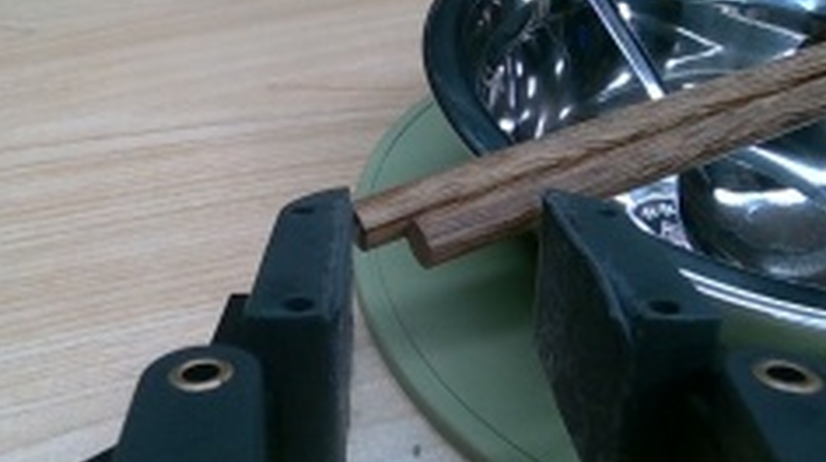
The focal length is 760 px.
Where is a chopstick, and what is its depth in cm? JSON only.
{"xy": [460, 208], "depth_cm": 10.1}
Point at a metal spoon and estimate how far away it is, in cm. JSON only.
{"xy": [771, 229], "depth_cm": 16.5}
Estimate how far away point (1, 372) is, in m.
0.154
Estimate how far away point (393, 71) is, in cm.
23.5
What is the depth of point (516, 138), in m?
0.169
